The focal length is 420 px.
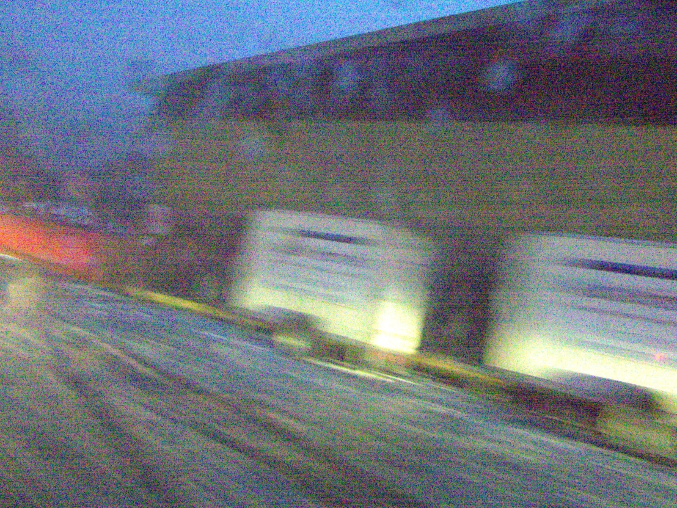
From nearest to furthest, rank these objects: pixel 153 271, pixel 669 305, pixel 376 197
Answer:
pixel 669 305 → pixel 376 197 → pixel 153 271

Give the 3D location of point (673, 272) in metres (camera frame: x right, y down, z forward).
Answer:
(3.77, 0.20, 4.47)

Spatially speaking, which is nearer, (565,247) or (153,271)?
(565,247)

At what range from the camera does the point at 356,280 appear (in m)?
6.48

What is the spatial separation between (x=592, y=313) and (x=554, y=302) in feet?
1.41

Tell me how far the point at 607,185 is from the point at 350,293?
4.54 metres

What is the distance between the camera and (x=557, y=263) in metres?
5.14

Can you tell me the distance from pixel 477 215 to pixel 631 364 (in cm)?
366

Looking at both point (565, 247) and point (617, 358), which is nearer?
point (617, 358)

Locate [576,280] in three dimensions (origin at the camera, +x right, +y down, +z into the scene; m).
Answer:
(2.95, 0.32, 4.99)

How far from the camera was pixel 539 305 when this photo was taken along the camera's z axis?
519 centimetres

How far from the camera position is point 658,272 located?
4552mm

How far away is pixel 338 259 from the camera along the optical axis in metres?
6.73

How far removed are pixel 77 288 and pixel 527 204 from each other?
1220 cm

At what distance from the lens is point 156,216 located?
12239 mm

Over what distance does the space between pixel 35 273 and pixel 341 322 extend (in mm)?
13284

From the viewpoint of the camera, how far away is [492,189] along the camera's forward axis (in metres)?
7.52

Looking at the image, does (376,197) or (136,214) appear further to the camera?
(136,214)

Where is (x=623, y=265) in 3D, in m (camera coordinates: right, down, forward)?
(3.36, 0.13, 4.73)

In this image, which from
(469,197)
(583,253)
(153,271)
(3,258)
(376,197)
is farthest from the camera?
(3,258)

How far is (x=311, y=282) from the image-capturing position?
6.95 meters

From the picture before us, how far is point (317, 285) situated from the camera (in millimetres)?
6861

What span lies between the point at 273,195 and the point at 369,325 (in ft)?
16.2
